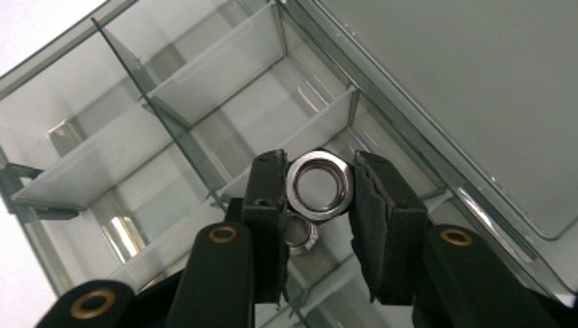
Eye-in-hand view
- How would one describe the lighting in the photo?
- The lighting is rather dim and cool, with a brighter area toward the left edge.
- The point at (289, 42) — depth? A rough figure will do.
- 17 centimetres
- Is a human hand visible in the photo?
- No, there is no human hand visible in the photo.
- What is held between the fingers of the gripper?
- A shiny metal ring-shaped object
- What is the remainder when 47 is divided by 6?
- Five
- Please tell me the depth of the spot at (317, 185) as seen from the camera. A rough figure will do.
- 15 centimetres
